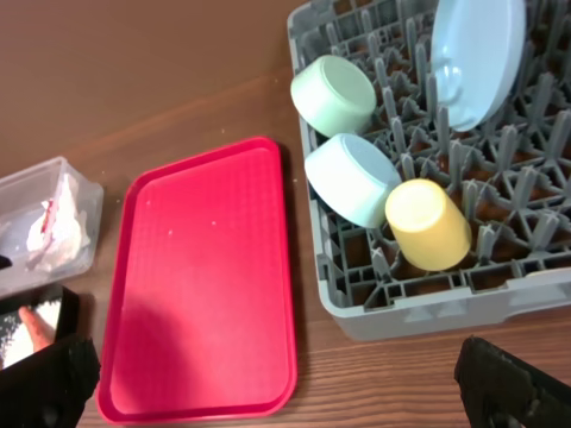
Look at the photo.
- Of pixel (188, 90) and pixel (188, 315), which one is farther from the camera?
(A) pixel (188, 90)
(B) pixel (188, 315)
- (A)
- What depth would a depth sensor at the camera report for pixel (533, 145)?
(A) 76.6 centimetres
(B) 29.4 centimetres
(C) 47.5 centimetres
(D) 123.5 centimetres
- (C)
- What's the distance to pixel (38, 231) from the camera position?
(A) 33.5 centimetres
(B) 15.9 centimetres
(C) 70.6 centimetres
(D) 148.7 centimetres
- (C)
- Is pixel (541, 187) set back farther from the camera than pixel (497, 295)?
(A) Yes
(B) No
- (A)
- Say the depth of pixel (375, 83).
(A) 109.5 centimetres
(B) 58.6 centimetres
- (B)
